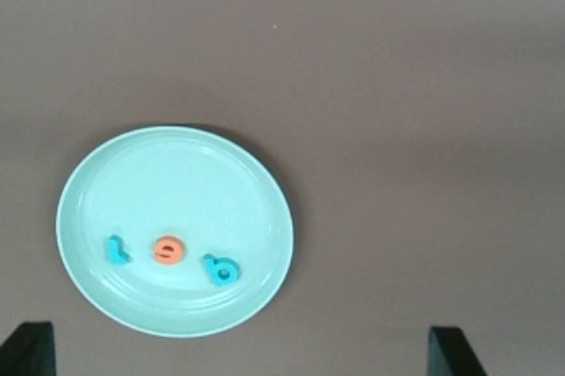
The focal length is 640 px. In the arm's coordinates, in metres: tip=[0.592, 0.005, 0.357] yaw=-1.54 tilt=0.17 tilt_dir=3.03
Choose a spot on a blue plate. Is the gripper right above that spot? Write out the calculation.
Blue plate: pixel (156, 184)
Going straight down, the gripper lands at: (281, 58)
Gap right in the image ≈ -0.107 m
Gap up in the image ≈ -0.108 m
Image right, in the arm's axes = (cos(yaw), sin(yaw)) = (cos(-1.54), sin(-1.54)) = (0.031, -1.000)
Image up, in the arm's axes = (-sin(yaw), cos(yaw)) = (1.000, 0.031)
Move = gap right × image right + gap up × image up = -0.107 × (0.031, -1.000) + (-0.108) × (1.000, 0.031) = (-0.111, 0.104) m
New position = tip + move = (0.592, 0.005) + (-0.111, 0.104) = (0.481, 0.109) m
Distance to move = √((-0.111)² + 0.104²) = 0.152 m
Lined up (within 0.02 m)? 0.152 ≥ 0.02, so no
